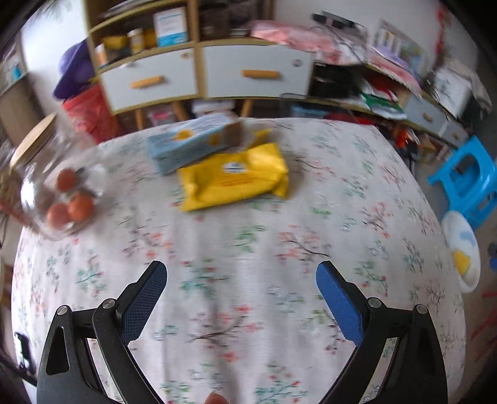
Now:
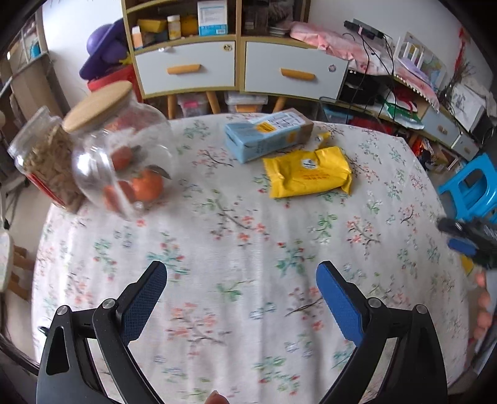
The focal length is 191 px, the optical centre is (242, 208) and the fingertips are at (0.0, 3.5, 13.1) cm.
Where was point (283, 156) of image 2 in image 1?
[201, 163]
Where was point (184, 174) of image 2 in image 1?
[112, 192]
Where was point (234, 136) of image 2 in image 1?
[152, 149]
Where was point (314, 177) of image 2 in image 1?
[236, 182]
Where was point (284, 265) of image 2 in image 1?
[189, 287]
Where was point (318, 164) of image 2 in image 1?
[246, 167]
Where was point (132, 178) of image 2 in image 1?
[69, 200]
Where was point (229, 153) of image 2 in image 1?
[154, 166]
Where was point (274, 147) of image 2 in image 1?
[196, 153]
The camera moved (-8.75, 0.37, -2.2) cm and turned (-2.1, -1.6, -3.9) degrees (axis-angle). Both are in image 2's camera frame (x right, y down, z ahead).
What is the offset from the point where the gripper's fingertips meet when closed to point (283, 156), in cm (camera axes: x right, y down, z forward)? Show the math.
Match in image 1: (201, 163)
Lens distortion: small
Corrected for the turn = (201, 163) rotated by (2.1, 1.6, 3.9) degrees = (210, 153)
Parallax in x = 210 − 283 = -73 px
Pixels from centre = 210 − 242 = -32 px
Depth = (focal length × move right − pixels from centre × move ahead) ÷ parallax = (191 × (-8.75) − (-32) × (-2.2)) ÷ (-73) = (-1671.25 − 70.4) ÷ (-73) = -1741.65 ÷ (-73) = 23.9 cm
Right of the camera ≈ 5.3 cm
Down from the camera ≈ -6.8 cm
From the fingertips = (right, down, depth) − fingertips = (5.3, -6.8, 23.9) − (0.0, 3.5, 13.1) = (5.3, -10.3, 10.8) cm
Between the fingers? no
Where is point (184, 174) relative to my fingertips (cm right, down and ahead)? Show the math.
Match in image 1: (112, 192)
Lens distortion: too large to triangulate
Estimated depth ≈ 23.0 cm
Right of the camera ≈ -7.4 cm
Down from the camera ≈ -4.3 cm
From the fingertips = (right, down, depth) − fingertips = (-7.4, -4.3, 23.0) − (0.0, 3.5, 13.1) = (-7.4, -7.8, 9.9) cm
Between the fingers? no
